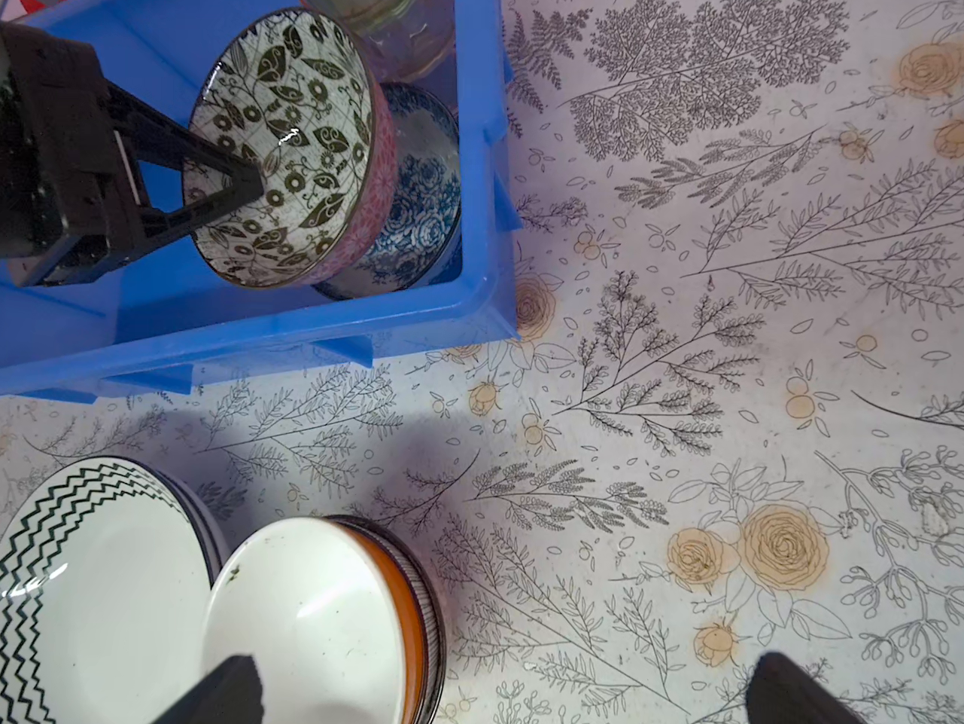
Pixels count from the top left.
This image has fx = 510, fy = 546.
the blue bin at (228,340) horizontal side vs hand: left
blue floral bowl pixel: (427,191)
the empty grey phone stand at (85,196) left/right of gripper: no empty grey phone stand in view
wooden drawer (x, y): not in frame
